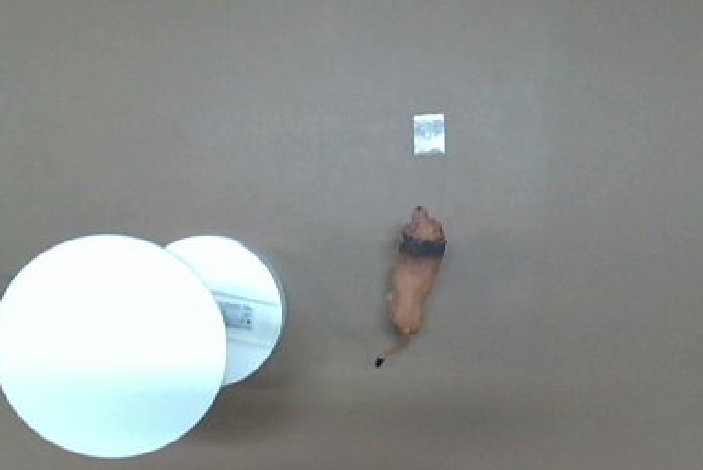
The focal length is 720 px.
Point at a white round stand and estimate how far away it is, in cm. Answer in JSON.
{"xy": [245, 286], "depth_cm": 54.8}
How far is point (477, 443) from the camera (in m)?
0.59
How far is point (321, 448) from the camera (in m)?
0.60
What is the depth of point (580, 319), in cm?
57.9
